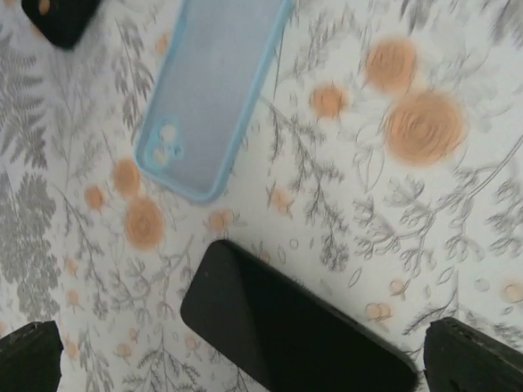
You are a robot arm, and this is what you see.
**For this frame, decide whether the end effector is aligned with the light blue case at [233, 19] to within 50 mm.**
No.

**Which way is the phone at [336, 372] from the hand, and how far along each of the hand's axes in mm? Count left and up and forward as positive.**
(-58, -119, 95)

**How far does the hand need to go straight ahead to be even with the light blue case in mm?**
215

